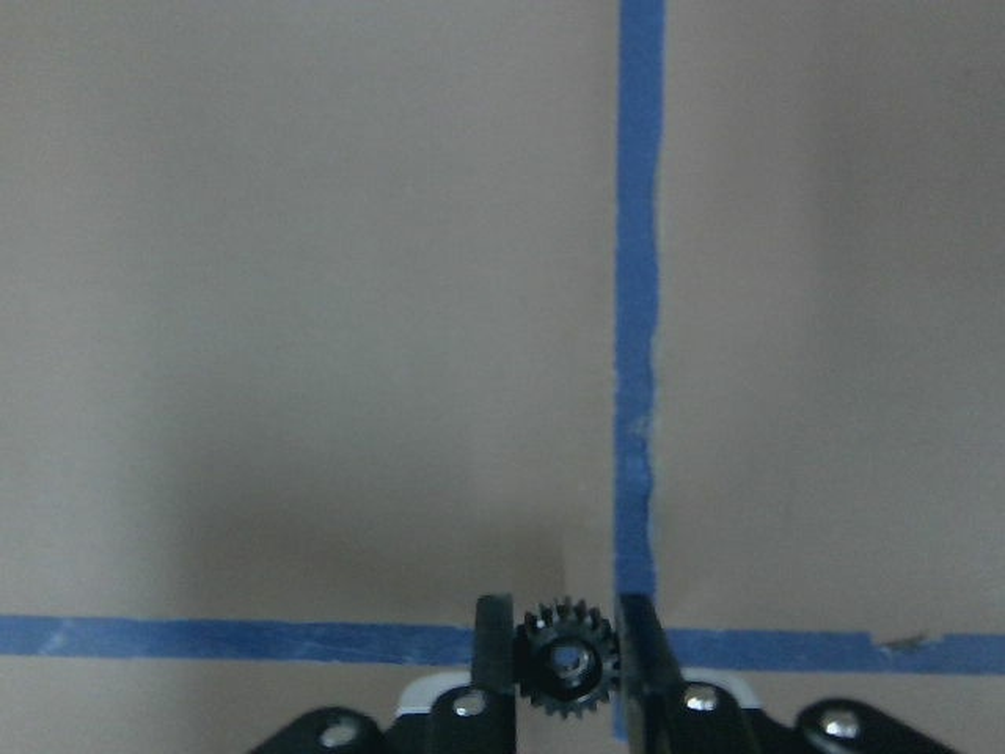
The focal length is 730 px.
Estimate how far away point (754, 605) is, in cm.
17.1
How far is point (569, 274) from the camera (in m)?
0.165
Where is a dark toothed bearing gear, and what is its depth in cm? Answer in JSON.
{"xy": [567, 644], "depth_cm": 14.7}
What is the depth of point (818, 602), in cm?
17.0
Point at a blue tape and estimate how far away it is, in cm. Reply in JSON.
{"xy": [639, 58], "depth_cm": 16.0}
